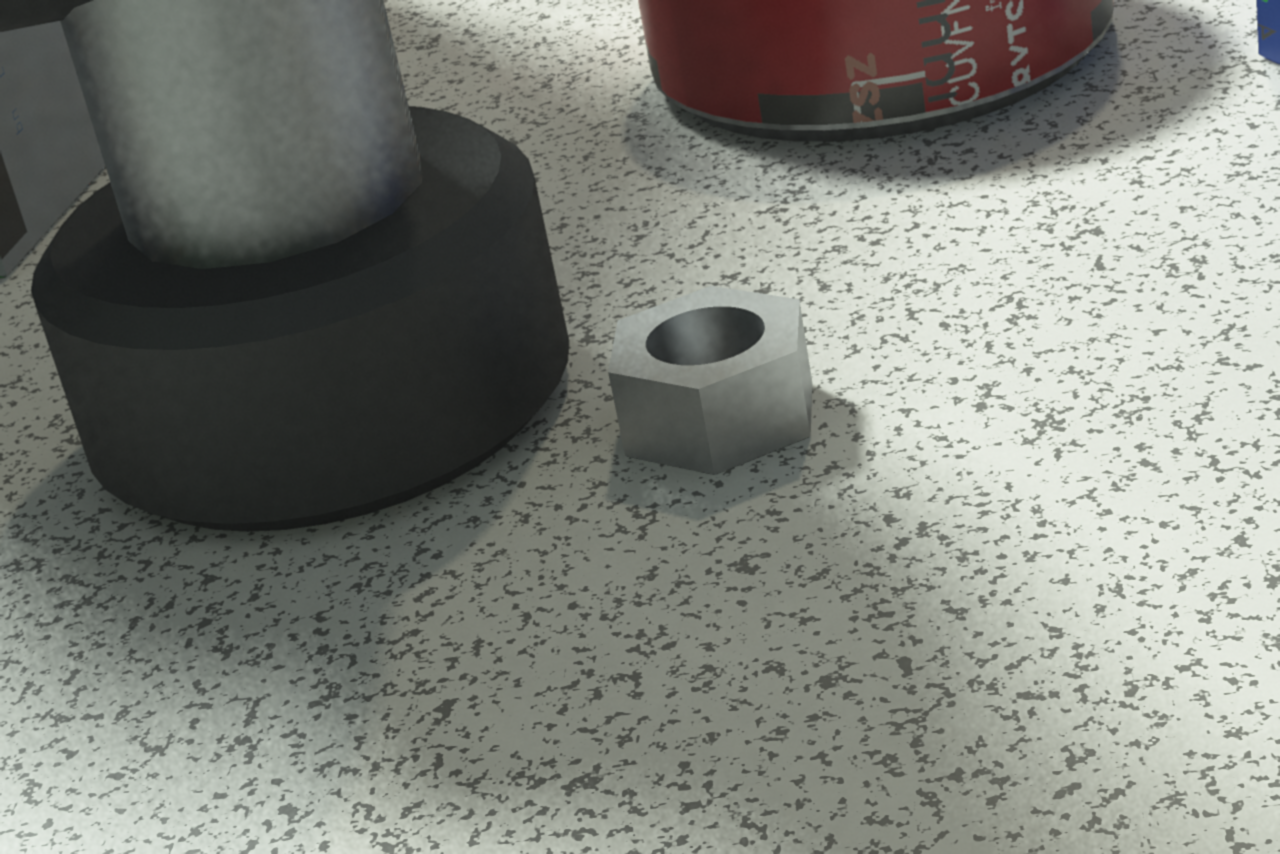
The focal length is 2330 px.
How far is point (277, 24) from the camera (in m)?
0.298
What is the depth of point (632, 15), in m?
0.473
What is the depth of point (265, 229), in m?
0.309
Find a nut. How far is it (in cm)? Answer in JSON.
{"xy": [717, 396], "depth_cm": 30.7}
